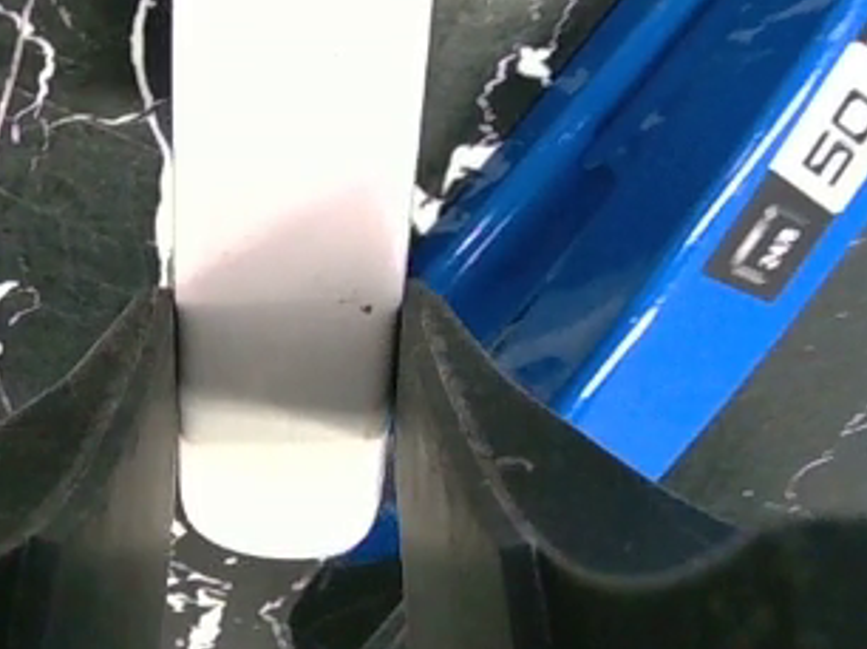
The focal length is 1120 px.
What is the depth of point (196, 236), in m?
0.13
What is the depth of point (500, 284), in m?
0.18
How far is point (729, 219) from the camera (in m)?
0.14
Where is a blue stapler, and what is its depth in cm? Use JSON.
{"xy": [706, 157], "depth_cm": 14.3}
